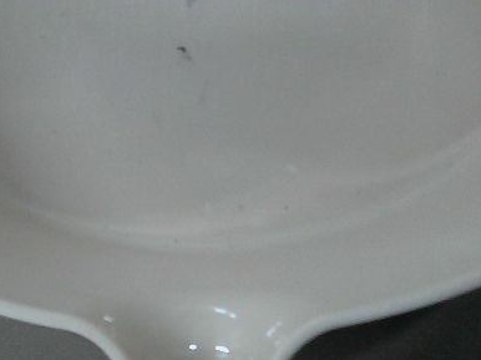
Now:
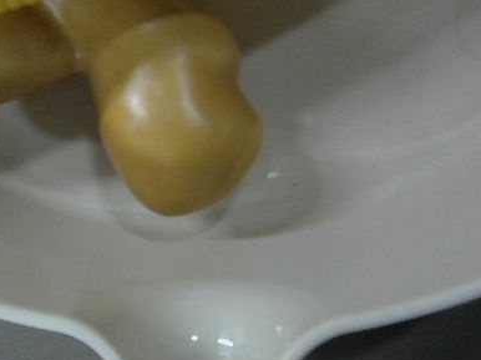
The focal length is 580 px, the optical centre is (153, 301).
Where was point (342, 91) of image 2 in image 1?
out of view
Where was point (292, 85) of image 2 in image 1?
out of view
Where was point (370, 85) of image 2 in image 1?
out of view
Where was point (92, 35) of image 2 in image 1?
out of view
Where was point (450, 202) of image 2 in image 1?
out of view
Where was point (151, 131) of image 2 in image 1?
out of view
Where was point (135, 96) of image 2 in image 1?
out of view
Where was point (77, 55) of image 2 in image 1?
out of view
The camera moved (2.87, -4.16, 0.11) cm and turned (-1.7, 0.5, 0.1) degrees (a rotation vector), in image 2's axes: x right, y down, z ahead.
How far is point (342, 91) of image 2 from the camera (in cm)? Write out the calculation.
Same point in image 1: out of view, so can't triangulate
Estimated depth ≈ 16.0 cm
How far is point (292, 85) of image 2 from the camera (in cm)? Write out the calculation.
Same point in image 1: out of view, so can't triangulate
Estimated depth ≈ 16.2 cm
